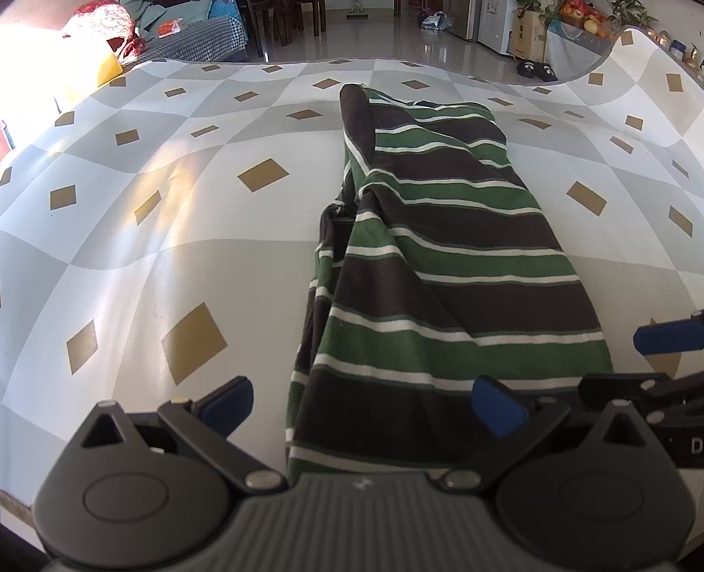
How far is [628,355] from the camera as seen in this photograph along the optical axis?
17.3 centimetres

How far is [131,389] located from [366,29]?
11.842 feet

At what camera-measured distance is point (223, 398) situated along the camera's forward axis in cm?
10.9

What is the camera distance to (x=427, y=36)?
2437 mm

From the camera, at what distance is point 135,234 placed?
0.329 m

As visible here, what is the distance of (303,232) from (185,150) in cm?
30.3

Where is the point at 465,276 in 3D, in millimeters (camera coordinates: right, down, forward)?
(73, -6, 210)

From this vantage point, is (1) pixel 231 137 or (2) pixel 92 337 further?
(1) pixel 231 137

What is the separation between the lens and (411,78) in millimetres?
584

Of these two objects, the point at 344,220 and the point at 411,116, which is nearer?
the point at 344,220

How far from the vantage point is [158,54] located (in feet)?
2.898

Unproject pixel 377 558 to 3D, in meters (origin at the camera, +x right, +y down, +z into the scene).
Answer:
(0.004, 0.042, 0.040)

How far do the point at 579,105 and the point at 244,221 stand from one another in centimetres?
79.2

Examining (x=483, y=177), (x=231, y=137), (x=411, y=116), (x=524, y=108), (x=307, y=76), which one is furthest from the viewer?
(x=307, y=76)

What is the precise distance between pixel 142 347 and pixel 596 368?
0.311 m

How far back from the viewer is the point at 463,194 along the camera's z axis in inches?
10.21

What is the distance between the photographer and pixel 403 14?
3297 millimetres

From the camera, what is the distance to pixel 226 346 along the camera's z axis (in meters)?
0.200

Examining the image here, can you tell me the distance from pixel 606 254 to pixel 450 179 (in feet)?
0.515

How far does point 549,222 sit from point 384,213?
0.157 meters

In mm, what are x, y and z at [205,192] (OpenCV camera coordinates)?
(-152, -98, 317)

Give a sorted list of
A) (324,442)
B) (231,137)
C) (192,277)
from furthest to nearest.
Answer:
(231,137) → (192,277) → (324,442)

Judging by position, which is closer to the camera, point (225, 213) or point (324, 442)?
point (324, 442)
